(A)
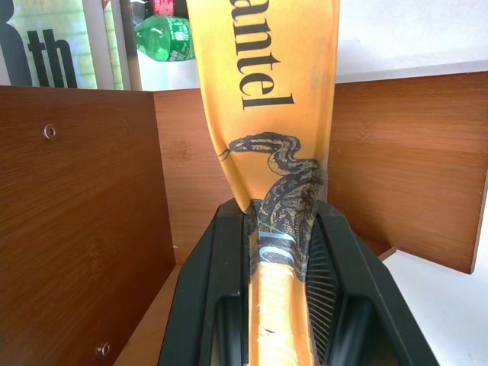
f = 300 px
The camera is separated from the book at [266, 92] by 72 mm.
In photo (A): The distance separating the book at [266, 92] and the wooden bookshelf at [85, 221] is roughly 159 mm.
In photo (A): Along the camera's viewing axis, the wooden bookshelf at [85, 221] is 184 mm out.
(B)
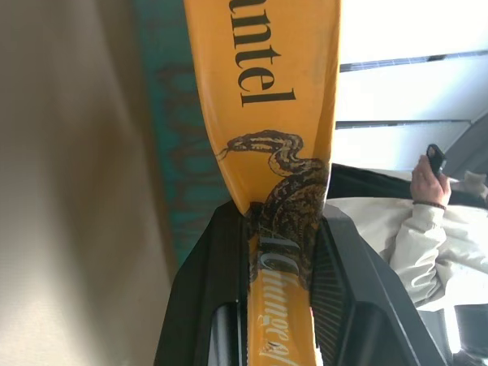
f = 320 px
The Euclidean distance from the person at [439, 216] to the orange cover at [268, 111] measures 889 mm.
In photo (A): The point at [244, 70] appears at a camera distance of 72 mm.
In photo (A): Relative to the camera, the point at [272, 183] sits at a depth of 75 mm.
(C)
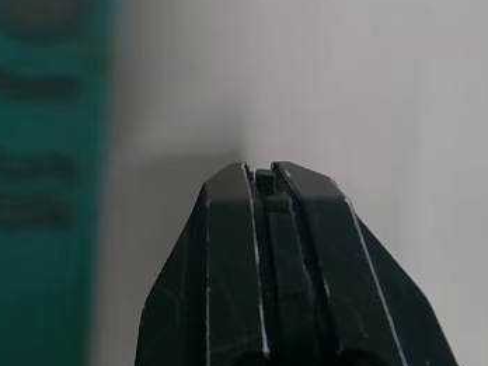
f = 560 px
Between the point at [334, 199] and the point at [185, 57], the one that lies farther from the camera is the point at [185, 57].
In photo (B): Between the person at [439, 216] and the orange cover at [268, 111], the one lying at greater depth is the person.
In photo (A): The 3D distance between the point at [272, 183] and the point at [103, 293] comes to 178 mm.
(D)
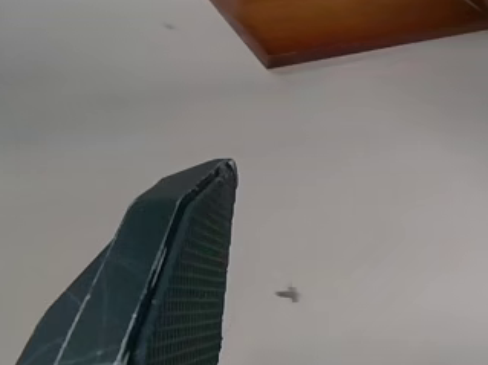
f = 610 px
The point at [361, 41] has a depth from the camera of 368 mm.
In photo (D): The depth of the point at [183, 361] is 75 mm.
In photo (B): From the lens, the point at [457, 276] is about 791 mm away.
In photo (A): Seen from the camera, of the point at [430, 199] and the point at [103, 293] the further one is the point at [430, 199].
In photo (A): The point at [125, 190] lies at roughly 227 mm from the camera.
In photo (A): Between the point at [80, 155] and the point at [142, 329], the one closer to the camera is the point at [80, 155].
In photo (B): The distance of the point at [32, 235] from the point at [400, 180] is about 987 mm.
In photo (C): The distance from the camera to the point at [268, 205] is 75 mm.
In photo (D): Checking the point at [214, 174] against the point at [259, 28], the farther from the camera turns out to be the point at [259, 28].
